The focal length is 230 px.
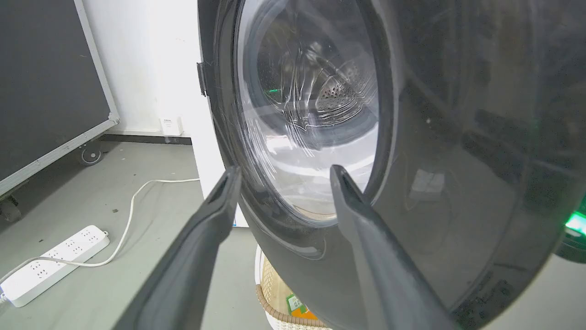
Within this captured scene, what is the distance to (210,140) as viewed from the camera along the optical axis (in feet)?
1.706

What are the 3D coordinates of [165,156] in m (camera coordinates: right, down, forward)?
(-0.600, -0.018, 1.080)

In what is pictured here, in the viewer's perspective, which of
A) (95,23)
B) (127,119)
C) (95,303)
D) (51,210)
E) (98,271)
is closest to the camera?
(95,303)

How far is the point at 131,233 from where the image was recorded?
69.3 centimetres

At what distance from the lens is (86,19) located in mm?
846

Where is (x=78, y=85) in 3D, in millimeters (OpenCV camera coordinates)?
(-837, -296, 851)

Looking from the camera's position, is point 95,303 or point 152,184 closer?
point 95,303

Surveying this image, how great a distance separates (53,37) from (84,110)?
0.910ft

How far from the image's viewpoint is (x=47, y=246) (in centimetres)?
64.2

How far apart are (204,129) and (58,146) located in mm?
727

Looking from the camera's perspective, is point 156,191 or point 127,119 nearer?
point 156,191

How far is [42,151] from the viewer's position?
741 mm

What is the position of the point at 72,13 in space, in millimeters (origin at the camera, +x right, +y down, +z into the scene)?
(-819, -557, 789)

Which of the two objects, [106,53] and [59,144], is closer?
[59,144]

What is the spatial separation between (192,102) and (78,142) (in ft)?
2.501

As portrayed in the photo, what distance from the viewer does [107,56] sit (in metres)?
0.957

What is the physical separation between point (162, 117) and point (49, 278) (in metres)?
0.746

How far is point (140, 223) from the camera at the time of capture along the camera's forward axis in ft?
2.376

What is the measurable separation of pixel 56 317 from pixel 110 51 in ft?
3.258

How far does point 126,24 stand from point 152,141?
1.821ft

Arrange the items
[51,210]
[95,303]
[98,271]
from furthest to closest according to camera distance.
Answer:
[51,210] → [98,271] → [95,303]

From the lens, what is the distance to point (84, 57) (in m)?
0.866

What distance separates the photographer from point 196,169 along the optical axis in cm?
98.5
